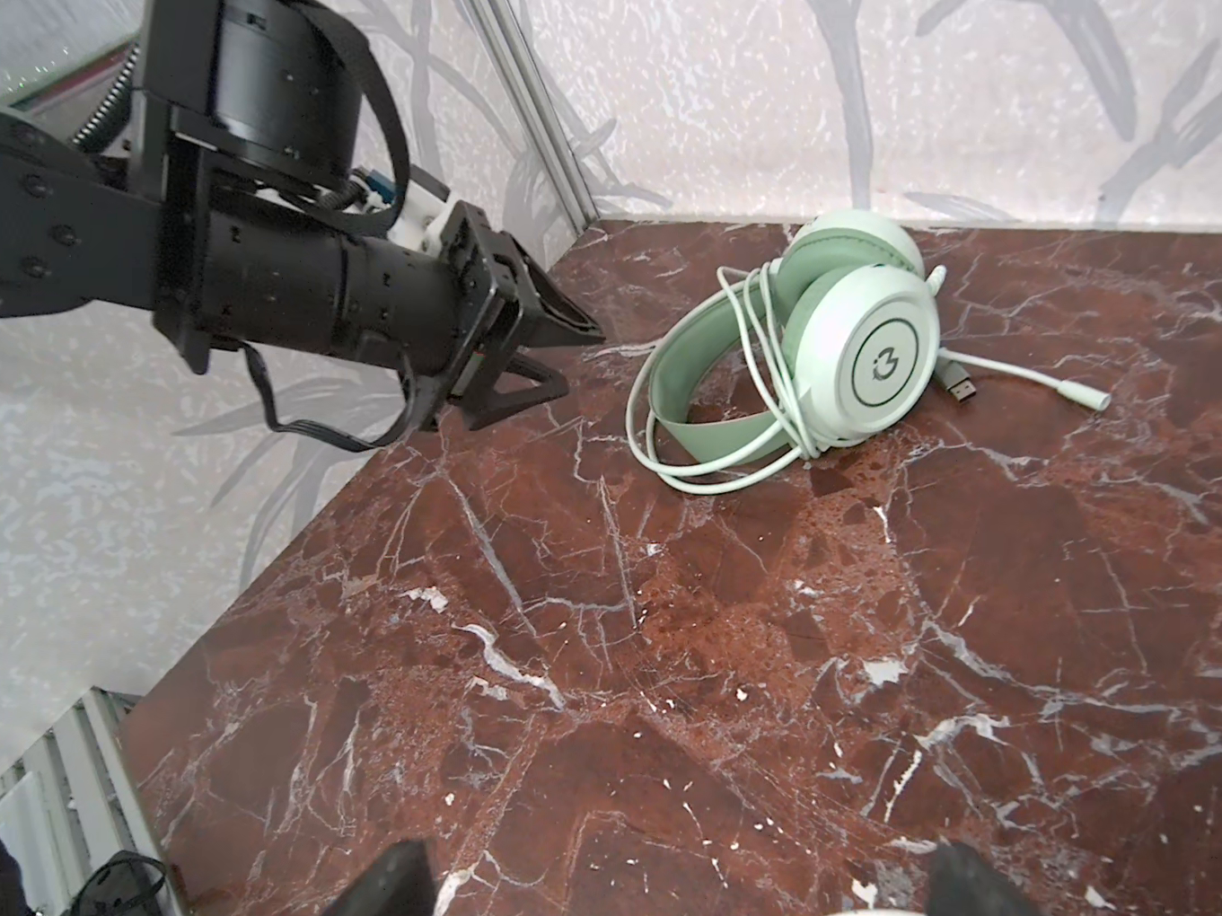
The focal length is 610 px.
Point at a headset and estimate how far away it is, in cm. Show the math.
Location: (850, 356)
Edges: (823, 215), (872, 435)
Apparent span = sqrt((872 - 823)^2 + (435 - 215)^2) = 225 px
True span: about 14.2 cm
Distance from the camera = focal length * true span / apparent span = 610 * 14.2 / 225 = 38.5 cm
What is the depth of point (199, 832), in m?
0.43
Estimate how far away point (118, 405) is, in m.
0.54
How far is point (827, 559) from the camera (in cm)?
37.5
